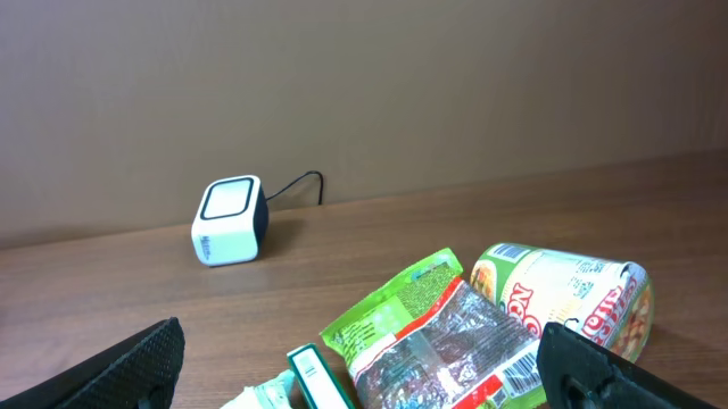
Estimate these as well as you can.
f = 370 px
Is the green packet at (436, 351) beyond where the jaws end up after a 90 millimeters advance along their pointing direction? Yes
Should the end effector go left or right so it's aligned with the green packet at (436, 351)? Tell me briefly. My answer: right.
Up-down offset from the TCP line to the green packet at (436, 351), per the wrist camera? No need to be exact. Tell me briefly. Estimate: 134 millimeters down.
